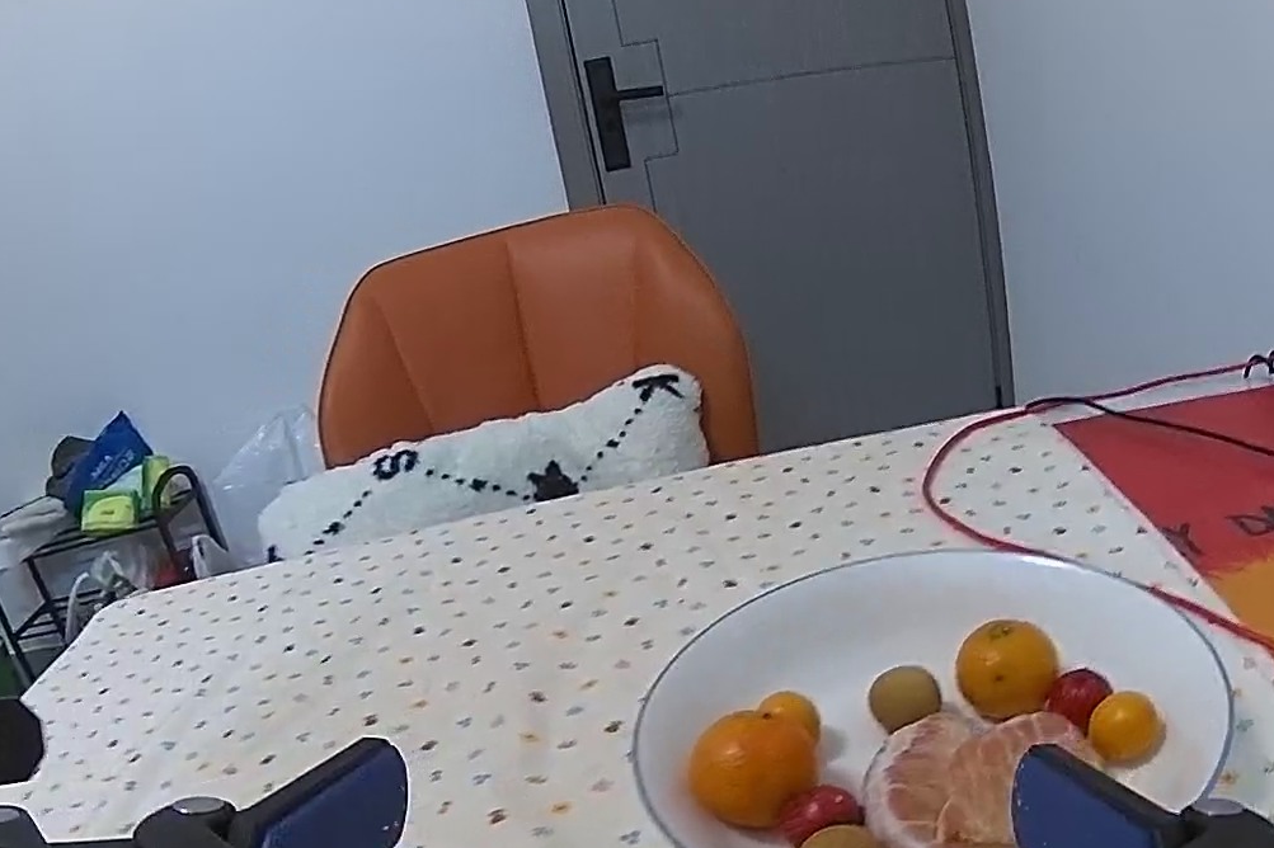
1. Which side of the frame, right or left, is free of the green-brown fruit at (905, 697)?
left
2. Is the green-brown fruit at (905, 697)'s pixel x-coordinate greater than half the image width?
yes
3. Which side of the frame, left or right, holds the plate at (1175, 637)?
right
4. Between the peeled orange at (959, 809) and the image centre, which has the smaller pixel x-coordinate, the object or the centre?
the centre
5. Someone behind the camera is looking at the big orange at (752, 767). Which way should they turn their head to see the red fruit at (1076, 697), right or left?
right
6. If you traced a finger across the picture starting from its left side, would it hit the big orange at (752, 767) after the red fruit at (1076, 697)?
no
